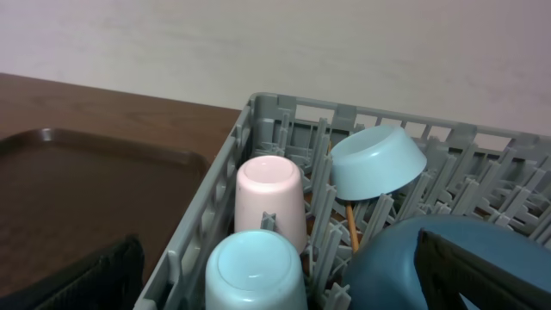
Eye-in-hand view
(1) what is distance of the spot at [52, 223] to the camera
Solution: 297 mm
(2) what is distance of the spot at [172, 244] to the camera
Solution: 174 mm
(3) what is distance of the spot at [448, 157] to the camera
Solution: 440 mm
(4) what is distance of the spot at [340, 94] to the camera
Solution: 577 mm
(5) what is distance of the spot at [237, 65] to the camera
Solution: 577 mm
